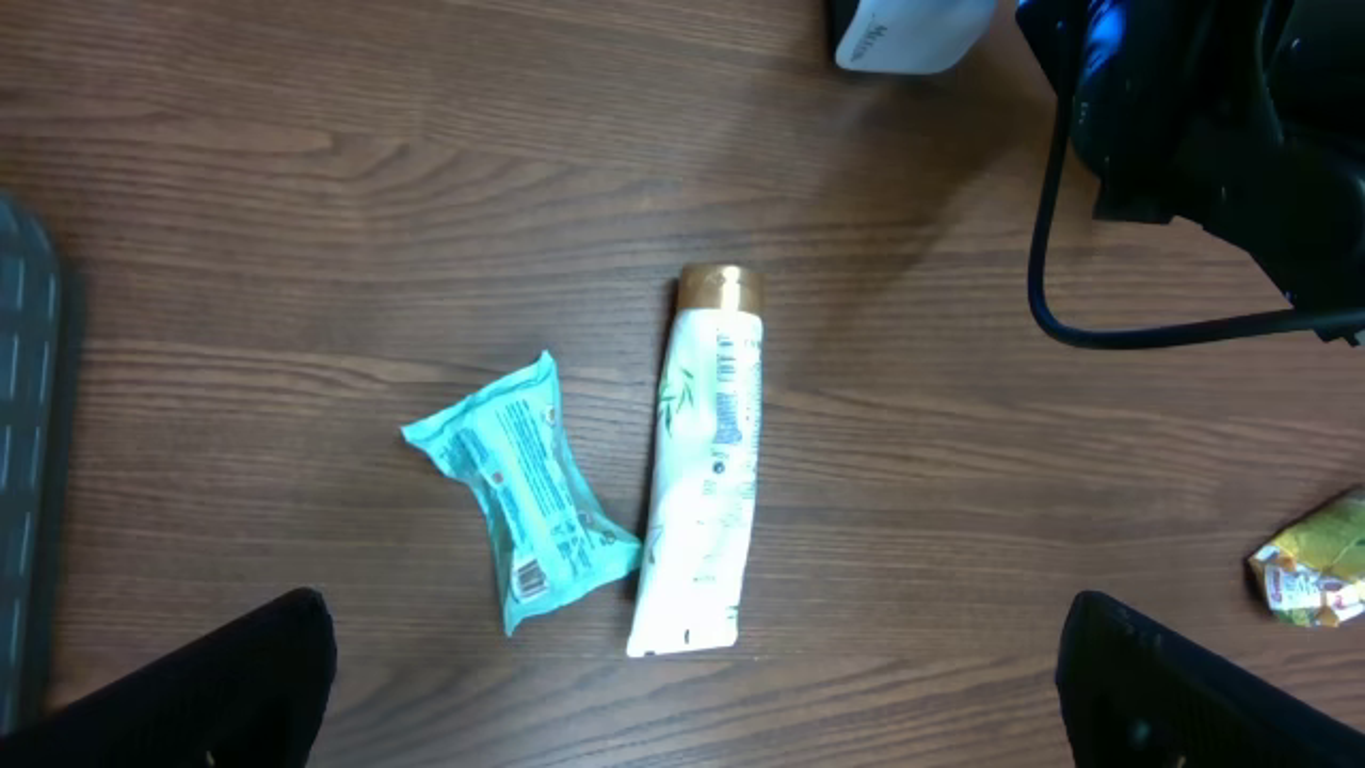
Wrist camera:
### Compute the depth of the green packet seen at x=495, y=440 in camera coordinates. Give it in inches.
13.8 in

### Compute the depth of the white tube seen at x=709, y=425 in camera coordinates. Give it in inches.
14.4 in

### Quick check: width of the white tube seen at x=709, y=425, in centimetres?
5.5 cm

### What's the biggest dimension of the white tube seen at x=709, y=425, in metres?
0.207 m

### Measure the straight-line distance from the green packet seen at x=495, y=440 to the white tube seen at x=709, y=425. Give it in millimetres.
110 mm

